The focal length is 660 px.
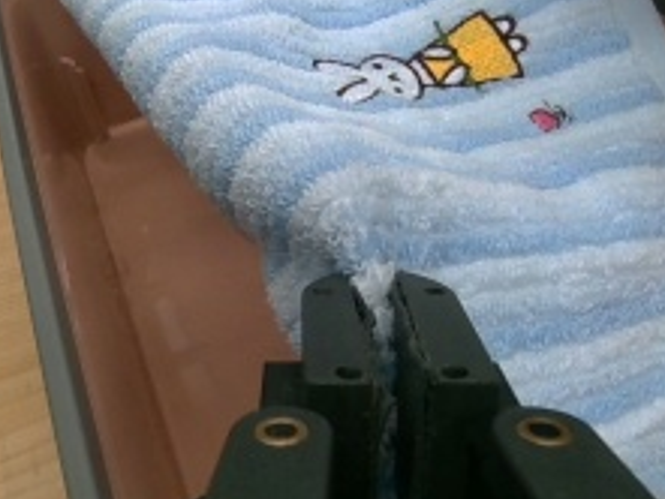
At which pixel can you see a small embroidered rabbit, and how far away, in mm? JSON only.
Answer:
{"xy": [383, 76], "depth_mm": 174}

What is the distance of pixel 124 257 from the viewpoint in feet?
0.80

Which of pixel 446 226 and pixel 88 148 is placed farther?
pixel 88 148

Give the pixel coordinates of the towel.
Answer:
(510,184)

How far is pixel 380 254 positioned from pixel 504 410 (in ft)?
0.16

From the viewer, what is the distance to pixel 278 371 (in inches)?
3.44

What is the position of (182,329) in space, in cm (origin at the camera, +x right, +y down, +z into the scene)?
(-5.2, 2.8, 22.4)

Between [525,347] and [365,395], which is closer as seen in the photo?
[365,395]

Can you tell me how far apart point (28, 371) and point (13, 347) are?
0.01m

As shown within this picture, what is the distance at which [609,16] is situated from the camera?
0.18 metres

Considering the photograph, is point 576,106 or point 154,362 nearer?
point 576,106

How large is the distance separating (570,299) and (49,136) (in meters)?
0.17

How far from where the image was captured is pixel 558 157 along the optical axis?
16.4cm

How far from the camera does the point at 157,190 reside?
270mm

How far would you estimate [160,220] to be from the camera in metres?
0.26

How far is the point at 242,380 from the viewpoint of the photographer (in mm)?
210

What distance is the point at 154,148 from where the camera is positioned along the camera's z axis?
28.6 cm

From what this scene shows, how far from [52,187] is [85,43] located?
0.407 feet

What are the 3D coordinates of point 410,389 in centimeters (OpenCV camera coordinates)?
(1.0, 1.8, 8.5)
